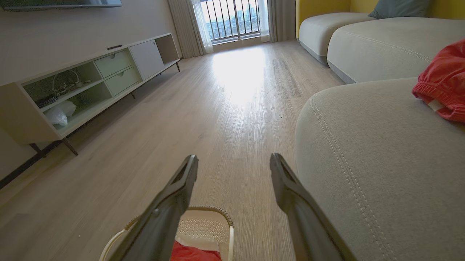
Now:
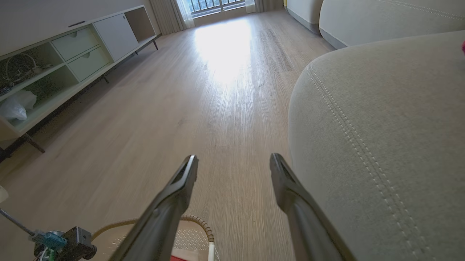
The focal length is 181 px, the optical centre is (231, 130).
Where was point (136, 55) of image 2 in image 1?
[159, 75]
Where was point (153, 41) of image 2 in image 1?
[176, 64]
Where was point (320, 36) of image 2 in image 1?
[328, 67]
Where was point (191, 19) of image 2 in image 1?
[210, 45]
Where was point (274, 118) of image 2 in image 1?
[283, 137]
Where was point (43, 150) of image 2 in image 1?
[76, 153]
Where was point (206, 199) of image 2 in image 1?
[222, 201]
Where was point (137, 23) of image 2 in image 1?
[164, 48]
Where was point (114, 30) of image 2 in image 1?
[146, 54]
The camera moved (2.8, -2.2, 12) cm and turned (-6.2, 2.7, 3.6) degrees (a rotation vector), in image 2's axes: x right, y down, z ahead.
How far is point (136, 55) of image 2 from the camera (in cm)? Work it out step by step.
In image 1: (159, 75)
Lens distortion: small
With the camera's turn undone = (159, 75) rotated by (6.2, -2.7, -3.6) degrees = (142, 57)
Shift in x = 142 - 136 = 6 px, too small to triangulate
Estimated depth ≈ 234.3 cm
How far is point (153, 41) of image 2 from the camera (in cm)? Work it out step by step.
In image 1: (176, 64)
Lens distortion: small
With the camera's turn undone = (176, 64) rotated by (6.2, -2.7, -3.6) degrees = (159, 44)
Shift in x = 159 - 153 = 6 px, too small to triangulate
Estimated depth ≈ 217.3 cm
